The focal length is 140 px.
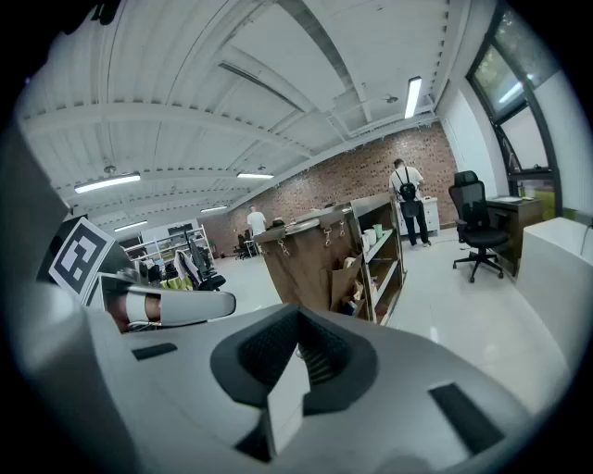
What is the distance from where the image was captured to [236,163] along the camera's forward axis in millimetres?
3184

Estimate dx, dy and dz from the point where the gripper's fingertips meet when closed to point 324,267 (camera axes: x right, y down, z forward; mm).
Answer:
(98, 56, 364)

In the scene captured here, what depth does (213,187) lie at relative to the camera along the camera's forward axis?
13.570ft

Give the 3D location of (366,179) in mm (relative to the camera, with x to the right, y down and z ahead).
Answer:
(1693, -1408, 3136)

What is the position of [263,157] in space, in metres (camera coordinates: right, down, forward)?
(-0.918, -2.067, 3.371)

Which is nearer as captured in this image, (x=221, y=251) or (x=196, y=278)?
(x=196, y=278)

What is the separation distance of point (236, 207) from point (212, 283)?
350.0 cm

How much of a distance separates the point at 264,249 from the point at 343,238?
0.34m

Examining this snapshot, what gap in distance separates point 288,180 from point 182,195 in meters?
3.54

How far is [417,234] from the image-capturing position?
2.32 meters

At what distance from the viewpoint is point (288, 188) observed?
184.90 inches

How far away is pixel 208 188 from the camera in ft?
13.40

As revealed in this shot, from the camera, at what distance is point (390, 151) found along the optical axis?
2.62 metres

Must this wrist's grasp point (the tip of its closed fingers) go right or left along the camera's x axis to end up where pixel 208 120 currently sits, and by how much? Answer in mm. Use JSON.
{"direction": "left", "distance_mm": 1257}

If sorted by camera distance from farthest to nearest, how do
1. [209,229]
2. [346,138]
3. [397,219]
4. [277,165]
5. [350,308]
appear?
1. [209,229]
2. [277,165]
3. [346,138]
4. [397,219]
5. [350,308]

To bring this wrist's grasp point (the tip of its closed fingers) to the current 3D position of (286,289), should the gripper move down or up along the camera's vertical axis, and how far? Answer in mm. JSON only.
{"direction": "down", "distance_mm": 203}

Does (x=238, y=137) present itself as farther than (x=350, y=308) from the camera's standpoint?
Yes

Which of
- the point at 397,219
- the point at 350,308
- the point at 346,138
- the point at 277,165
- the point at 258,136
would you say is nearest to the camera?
the point at 350,308

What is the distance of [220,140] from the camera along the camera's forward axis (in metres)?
2.14

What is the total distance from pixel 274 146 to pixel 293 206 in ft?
7.10

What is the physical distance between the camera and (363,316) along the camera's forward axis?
0.65 m

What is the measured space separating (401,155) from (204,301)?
12.794ft

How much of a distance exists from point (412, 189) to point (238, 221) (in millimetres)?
5150

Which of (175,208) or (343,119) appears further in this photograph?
(175,208)

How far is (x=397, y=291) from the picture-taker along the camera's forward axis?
108.6 cm

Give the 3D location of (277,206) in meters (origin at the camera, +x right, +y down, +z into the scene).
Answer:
(-0.781, -1.084, 5.160)

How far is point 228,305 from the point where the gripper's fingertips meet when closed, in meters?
0.07
